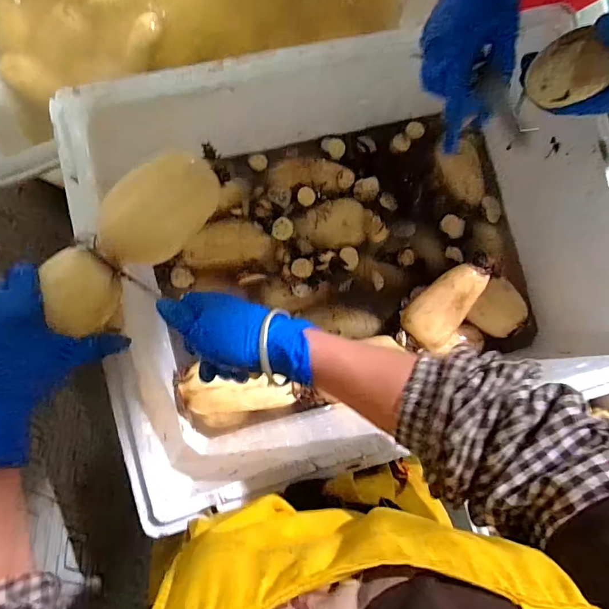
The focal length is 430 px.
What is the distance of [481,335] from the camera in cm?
65.3

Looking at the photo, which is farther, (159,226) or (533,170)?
(533,170)

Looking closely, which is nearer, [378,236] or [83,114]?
[83,114]

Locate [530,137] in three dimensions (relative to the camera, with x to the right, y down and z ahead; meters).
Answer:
(0.305, -0.227, 0.576)

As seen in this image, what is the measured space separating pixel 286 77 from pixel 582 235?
0.41 metres

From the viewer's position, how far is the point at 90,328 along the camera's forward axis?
14.40 inches

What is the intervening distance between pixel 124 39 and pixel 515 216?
69.6 centimetres

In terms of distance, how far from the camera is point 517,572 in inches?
7.86

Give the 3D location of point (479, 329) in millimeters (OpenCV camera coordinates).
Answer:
(264, 37, 656)

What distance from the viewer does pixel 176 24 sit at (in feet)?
2.44

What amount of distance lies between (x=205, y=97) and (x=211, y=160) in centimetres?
7.6

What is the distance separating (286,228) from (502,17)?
13.52 inches

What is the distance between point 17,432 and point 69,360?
6.3 cm

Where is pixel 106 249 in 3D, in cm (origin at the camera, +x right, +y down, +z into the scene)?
(-17.9, -5.1, 38.4)

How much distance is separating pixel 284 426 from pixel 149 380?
18.4cm

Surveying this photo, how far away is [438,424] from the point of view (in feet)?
0.93

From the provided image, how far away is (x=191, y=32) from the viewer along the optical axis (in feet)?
2.49

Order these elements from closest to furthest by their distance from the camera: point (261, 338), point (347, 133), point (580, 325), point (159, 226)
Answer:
1. point (261, 338)
2. point (159, 226)
3. point (580, 325)
4. point (347, 133)

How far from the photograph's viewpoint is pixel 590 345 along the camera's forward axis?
571 mm

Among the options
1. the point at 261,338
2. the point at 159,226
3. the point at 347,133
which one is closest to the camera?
the point at 261,338

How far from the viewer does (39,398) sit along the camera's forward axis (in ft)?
1.09

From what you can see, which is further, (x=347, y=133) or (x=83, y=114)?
(x=347, y=133)

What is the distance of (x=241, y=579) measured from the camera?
0.20 m
